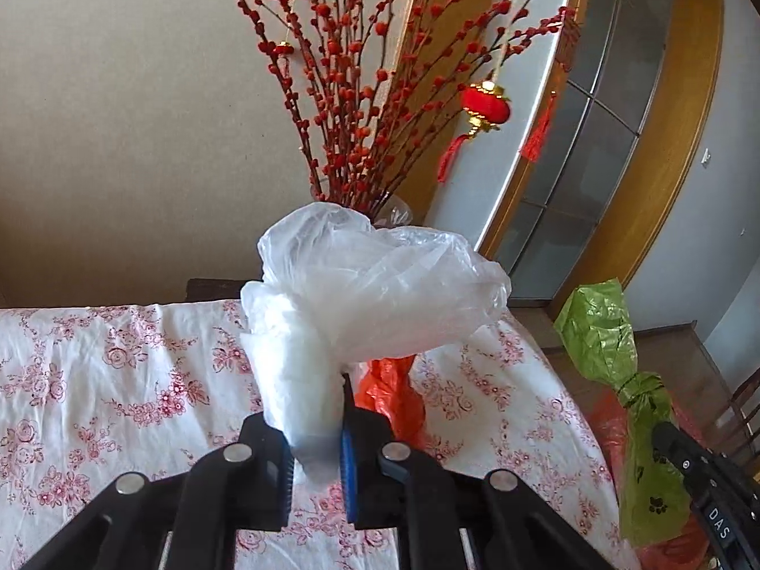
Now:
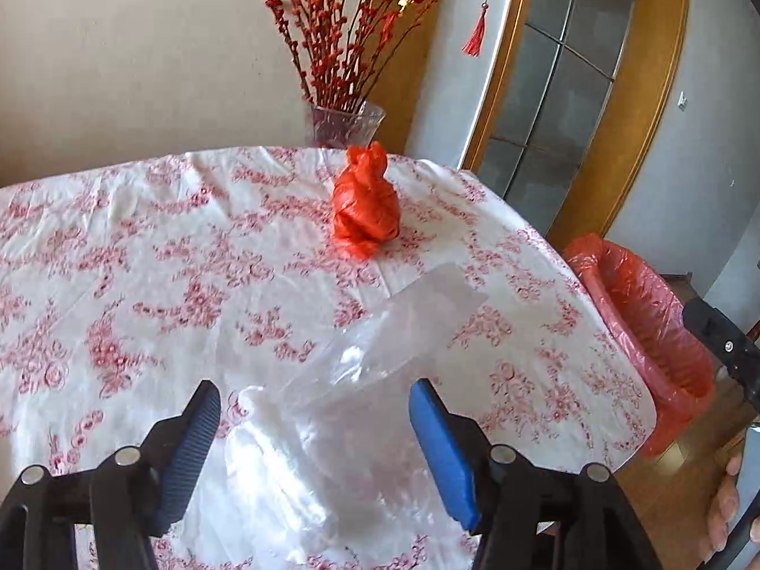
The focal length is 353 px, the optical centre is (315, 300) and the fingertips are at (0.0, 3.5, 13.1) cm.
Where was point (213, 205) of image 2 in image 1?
[190, 415]
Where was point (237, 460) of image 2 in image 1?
out of view
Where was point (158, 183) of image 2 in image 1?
[120, 365]
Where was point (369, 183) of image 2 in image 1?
[392, 397]
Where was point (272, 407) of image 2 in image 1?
out of view
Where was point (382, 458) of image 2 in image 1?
out of view
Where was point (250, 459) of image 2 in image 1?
out of view
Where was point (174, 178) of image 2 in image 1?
[140, 358]
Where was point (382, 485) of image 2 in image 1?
out of view
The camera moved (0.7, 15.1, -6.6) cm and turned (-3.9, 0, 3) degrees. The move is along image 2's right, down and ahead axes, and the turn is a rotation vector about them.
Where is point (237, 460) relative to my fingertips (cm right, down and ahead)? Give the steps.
Match in image 1: out of view, so can't triangulate
Depth ~ 15.0 cm
Right of the camera ~ -3.6 cm
Down from the camera ~ 7.5 cm
From the fingertips = (right, down, depth) - fingertips = (-3.6, 7.5, 15.0) - (0.0, 3.5, 13.1) = (-3.6, 4.0, 1.9) cm
Would closing now pinch that exact spot? no
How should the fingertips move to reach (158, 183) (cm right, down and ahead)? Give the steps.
Match in image 1: (120, 365)
Lens distortion: too large to triangulate
Depth ~ 29.9 cm
Right of the camera ~ -14.9 cm
Down from the camera ~ -11.1 cm
From the fingertips = (right, down, depth) - fingertips = (-14.9, -11.1, 29.9) - (0.0, 3.5, 13.1) = (-14.9, -14.6, 16.8) cm
Would closing now pinch that exact spot? no
